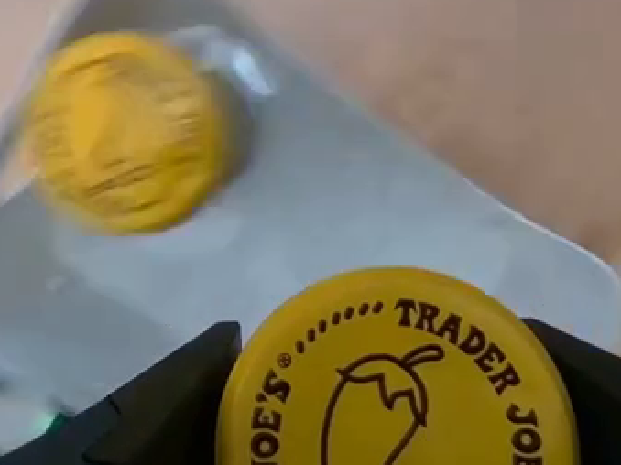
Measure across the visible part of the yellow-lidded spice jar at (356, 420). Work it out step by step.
Actual span: about 4.7 cm
Edges: (218, 420), (574, 420)
Span in the image = 574 - 218 = 356 px
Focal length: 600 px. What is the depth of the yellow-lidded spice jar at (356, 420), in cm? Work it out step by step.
Distance from the camera = focal length * actual span / span in the image = 600 * 4.7 / 356 = 7.9 cm
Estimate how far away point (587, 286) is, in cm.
27.4
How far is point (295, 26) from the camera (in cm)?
24.1
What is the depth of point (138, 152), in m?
0.139
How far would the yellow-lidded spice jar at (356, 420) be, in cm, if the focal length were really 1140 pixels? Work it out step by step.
Distance from the camera = focal length * actual span / span in the image = 1140 * 4.7 / 356 = 15.1 cm
